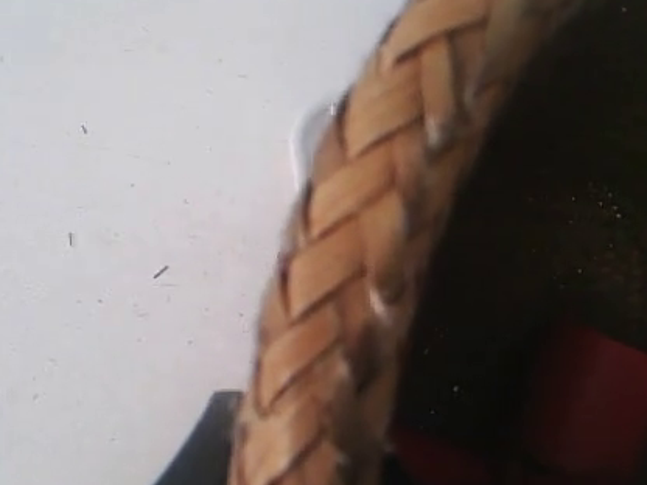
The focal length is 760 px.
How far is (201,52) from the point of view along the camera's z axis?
39.7 centimetres

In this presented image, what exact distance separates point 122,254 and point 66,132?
0.217ft

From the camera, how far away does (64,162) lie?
35.8 cm

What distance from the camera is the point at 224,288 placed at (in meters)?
0.362

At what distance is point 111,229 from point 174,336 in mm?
59

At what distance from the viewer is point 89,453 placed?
0.323m

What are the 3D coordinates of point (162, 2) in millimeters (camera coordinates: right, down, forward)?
(-85, -126, 399)

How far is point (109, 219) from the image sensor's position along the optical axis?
35.5 centimetres

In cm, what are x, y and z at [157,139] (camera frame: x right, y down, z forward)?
(-8.2, -5.1, 37.5)

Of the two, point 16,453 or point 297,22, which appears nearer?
point 16,453

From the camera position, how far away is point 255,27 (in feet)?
1.348

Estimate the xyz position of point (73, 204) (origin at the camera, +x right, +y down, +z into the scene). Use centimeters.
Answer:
(-11.7, -1.8, 35.3)

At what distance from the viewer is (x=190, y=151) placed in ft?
1.240

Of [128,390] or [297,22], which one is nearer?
[128,390]

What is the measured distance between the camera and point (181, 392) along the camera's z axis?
34.1cm

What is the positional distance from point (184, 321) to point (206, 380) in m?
0.029

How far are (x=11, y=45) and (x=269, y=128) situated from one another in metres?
0.133

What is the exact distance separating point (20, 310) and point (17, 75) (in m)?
0.116

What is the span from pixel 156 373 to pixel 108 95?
0.140 m

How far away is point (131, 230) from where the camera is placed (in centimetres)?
35.7
